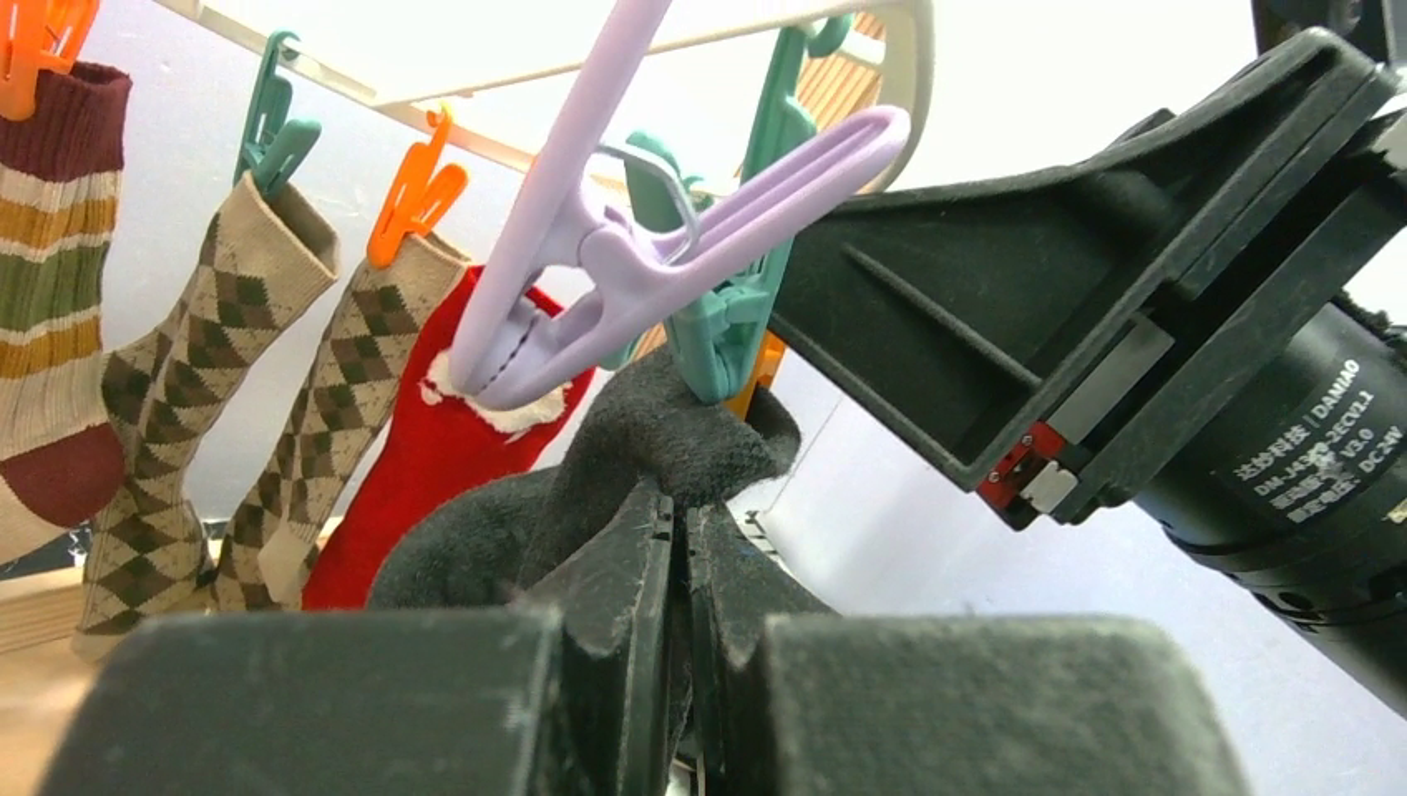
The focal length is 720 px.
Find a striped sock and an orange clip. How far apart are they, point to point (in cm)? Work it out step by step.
Striped sock: pixel (60, 148), depth ~ 27.9 cm
Orange clip: pixel (422, 194), depth ~ 31.1 cm
Gap across the image ~ 13.2 cm
Depth gap = 31.1 - 27.9 = 3.2 cm
Distance = sqrt(gap across the image**2 + depth gap**2) = sqrt(13.2**2 + 3.2**2) = 13.6 cm
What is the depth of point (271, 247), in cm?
29.9
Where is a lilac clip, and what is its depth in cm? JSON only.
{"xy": [550, 352], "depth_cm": 12.4}
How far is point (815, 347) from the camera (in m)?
0.15
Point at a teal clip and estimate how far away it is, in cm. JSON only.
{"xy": [276, 145], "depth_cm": 29.5}
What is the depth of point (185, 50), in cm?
40.8
